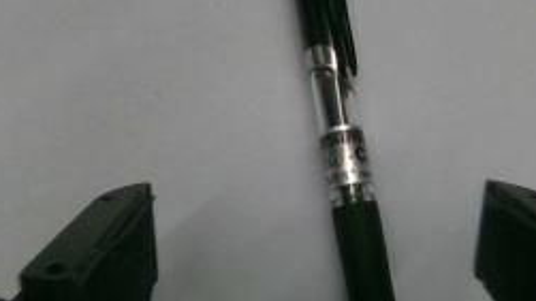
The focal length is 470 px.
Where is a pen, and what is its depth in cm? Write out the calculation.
Pixel: (342, 171)
Endpoints: (328, 183), (370, 177)
Size in the image = √((370 - 328)² + (183 - 177)²) = 42 px
True size ≈ 1.1 cm
Distance = focal length · true size / size in the image = 470 · 1.1 / 42 = 12.3 cm
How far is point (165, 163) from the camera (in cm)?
12.9
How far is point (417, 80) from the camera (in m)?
0.137
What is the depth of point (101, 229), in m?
0.076
